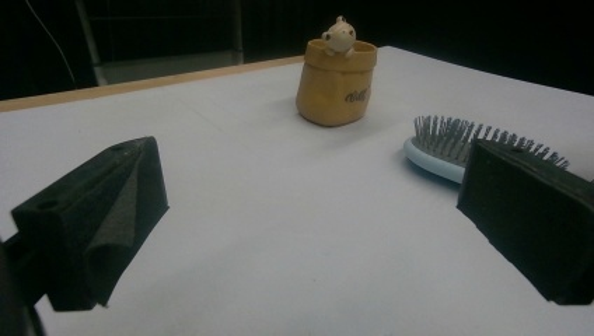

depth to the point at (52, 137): 27.3 cm
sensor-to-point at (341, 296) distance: 16.1 cm
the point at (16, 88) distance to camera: 123.6 cm
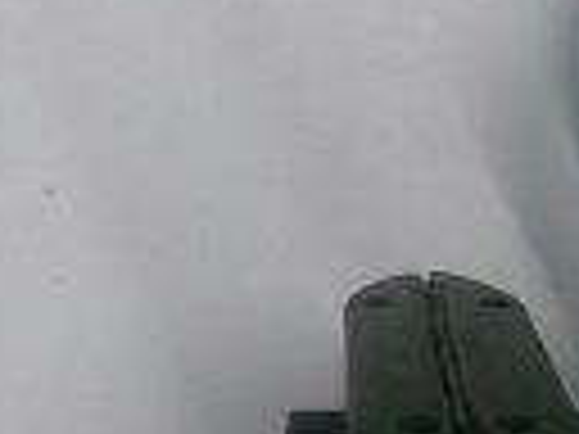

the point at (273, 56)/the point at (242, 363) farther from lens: the point at (273, 56)
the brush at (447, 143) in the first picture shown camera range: 25.4 cm
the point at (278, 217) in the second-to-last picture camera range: 20.7 cm
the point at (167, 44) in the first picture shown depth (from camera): 162.9 cm
